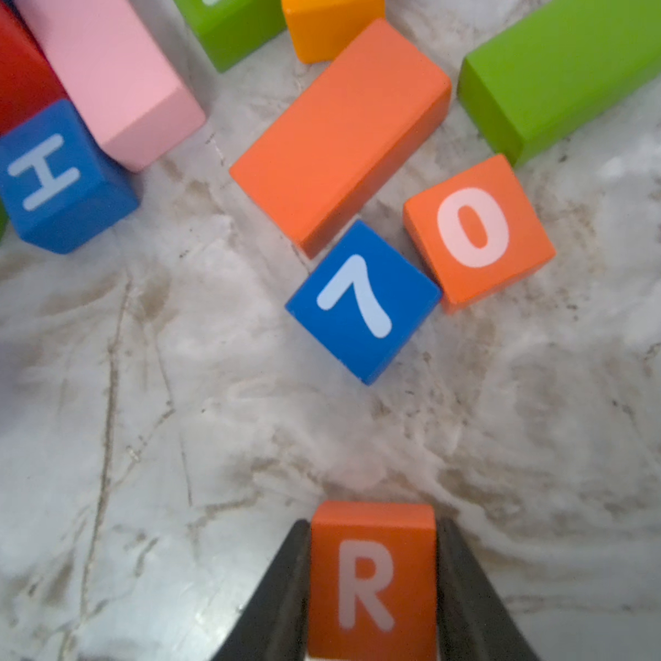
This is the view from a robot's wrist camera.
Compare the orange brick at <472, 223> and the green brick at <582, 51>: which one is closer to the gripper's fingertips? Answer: the orange brick
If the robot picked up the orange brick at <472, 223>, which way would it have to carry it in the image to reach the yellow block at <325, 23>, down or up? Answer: up
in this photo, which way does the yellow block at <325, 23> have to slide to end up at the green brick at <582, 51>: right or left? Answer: right
